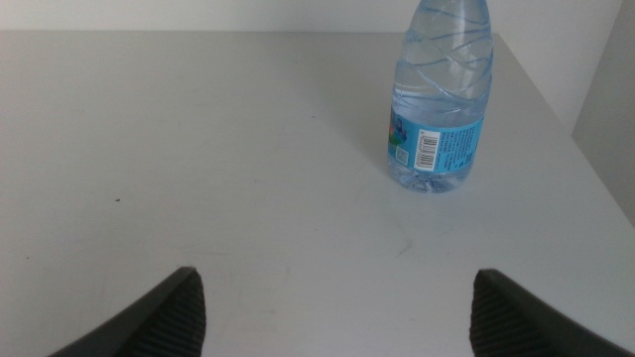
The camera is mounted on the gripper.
gripper tip distance to the bottle:
20.9 centimetres
